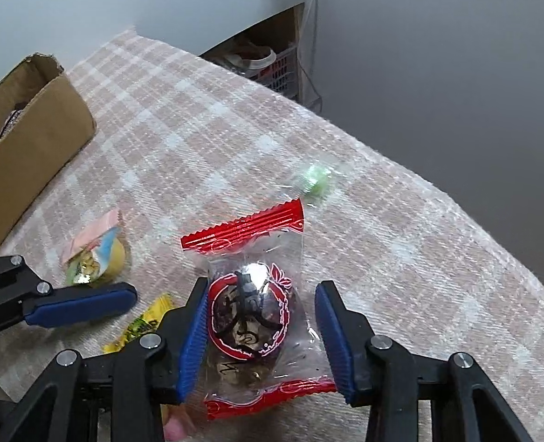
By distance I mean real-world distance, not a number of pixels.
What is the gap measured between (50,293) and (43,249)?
74mm

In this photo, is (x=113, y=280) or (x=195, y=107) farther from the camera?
(x=195, y=107)

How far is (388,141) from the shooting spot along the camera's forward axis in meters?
0.68

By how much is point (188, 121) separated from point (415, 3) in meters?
0.48

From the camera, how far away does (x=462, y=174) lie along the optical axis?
1.820ft

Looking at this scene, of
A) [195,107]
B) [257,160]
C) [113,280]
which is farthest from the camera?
[195,107]

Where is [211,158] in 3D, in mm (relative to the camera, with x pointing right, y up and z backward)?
(-36, 37, -167)

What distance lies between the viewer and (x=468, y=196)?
1.898ft

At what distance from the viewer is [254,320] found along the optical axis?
0.311 ft

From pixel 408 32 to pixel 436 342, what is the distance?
0.54m

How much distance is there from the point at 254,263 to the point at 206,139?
10.1 centimetres

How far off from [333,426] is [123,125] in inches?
9.27

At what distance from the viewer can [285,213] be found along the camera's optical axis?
119 millimetres

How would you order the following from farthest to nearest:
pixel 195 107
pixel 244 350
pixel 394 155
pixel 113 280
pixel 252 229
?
1. pixel 394 155
2. pixel 195 107
3. pixel 113 280
4. pixel 252 229
5. pixel 244 350

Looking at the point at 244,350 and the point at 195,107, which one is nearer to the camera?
the point at 244,350

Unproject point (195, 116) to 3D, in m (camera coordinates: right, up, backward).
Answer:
(-0.052, 0.071, -0.184)

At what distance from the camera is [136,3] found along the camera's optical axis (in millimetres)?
293

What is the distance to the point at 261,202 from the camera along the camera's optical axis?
0.15 m

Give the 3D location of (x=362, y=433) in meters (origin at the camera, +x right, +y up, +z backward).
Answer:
(0.041, -0.094, -0.097)

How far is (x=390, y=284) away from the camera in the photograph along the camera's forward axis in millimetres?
125

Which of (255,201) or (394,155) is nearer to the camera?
(255,201)

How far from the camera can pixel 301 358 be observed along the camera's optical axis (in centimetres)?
9.5

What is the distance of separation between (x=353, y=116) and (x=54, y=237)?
2.397 ft
